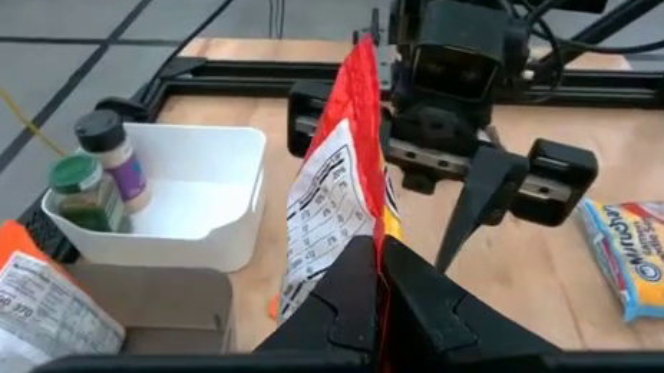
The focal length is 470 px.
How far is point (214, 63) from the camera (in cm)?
71.9
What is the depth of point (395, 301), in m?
0.081
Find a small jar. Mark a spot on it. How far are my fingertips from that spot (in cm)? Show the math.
Where the fingertips would meet: at (368, 250), depth ≈ 11.0 cm
Small jar: at (99, 126), depth ≈ 44.7 cm
Forward = object depth - fingertip depth = 44.7 - 11.0 = 33.7 cm
Right of the fingertips ≈ -22.8 cm
Down from the fingertips ≈ -6.0 cm
Total distance = √(forward² + right² + down²) = √(33.7² + (-22.8)² + (-6.0)²) = 41.1 cm
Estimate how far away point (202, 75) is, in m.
0.707
